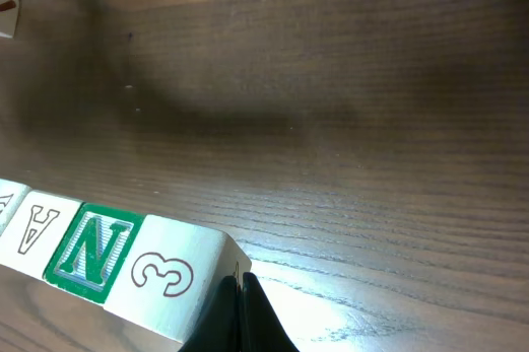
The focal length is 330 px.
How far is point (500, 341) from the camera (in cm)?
15.9
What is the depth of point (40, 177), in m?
0.259
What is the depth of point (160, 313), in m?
0.087
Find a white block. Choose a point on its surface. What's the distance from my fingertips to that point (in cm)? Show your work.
Where the fingertips would meet: at (229, 302), depth ≈ 9.5 cm
White block: at (185, 255), depth ≈ 9.4 cm
Forward = object depth − fingertip depth = 9.4 − 9.5 = -0.1 cm
Right of the fingertips ≈ -1.3 cm
Down from the fingertips ≈ -1.4 cm
Total distance = √(forward² + right² + down²) = √((-0.1)² + (-1.3)² + (-1.4)²) = 1.9 cm
